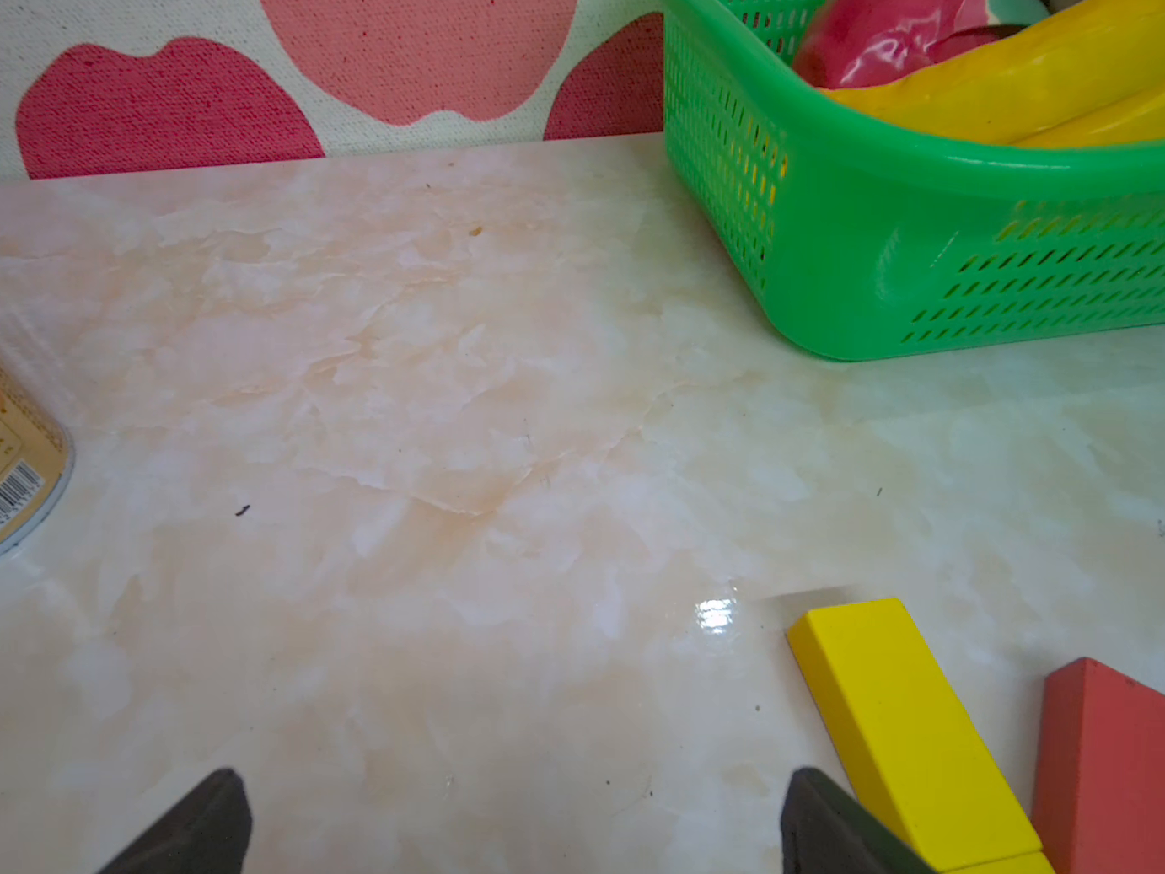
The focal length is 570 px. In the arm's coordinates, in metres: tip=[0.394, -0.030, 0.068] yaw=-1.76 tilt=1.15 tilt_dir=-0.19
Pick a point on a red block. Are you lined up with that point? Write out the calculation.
Red block: at (1129, 756)
Where the gripper would land, going straight down: (520, 848)
Error right in the picture ≈ 0.152 m
Error up in the picture ≈ 0.017 m
Picture right, in the arm's axes = (cos(yaw), sin(yaw)) = (cos(-1.76), sin(-1.76)) = (-0.188, -0.982)
Picture up, in the arm's axes = (-sin(yaw), cos(yaw)) = (0.982, -0.188)
Move = error right × picture right + error up × picture up = 0.152 × (-0.188, -0.982) + 0.017 × (0.982, -0.188) = (-0.012, -0.152) m
Target = tip + move = (0.394, -0.030) + (-0.012, -0.152) = (0.382, -0.182) m
Distance to move = √((-0.012)² + (-0.152)²) = 0.152 m
Lined up (within 0.02 m)? 0.152 ≥ 0.02, so no
